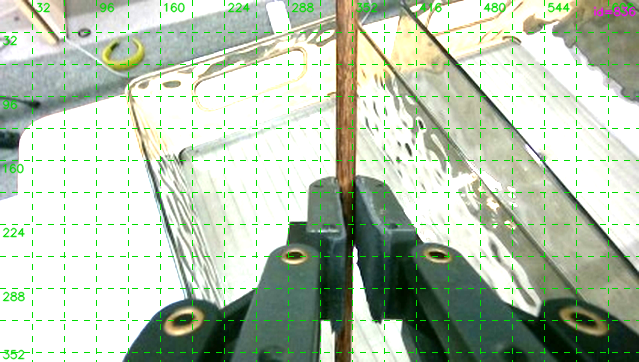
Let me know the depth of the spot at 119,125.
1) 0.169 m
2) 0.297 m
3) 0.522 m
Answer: 2
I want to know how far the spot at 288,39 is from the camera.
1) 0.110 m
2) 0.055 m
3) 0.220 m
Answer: 3
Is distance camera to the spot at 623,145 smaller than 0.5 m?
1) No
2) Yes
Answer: 2
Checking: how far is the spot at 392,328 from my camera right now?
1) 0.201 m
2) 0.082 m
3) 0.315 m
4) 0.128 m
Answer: 1
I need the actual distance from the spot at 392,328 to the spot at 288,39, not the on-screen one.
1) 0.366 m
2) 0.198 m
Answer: 2
